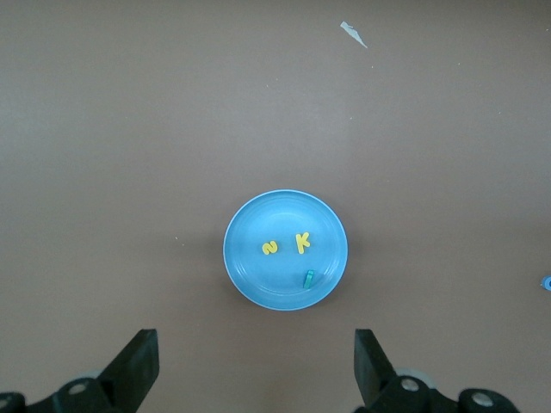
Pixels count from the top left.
the blue plate camera distance - 55.9 cm
width of the blue plate in scene - 19.7 cm
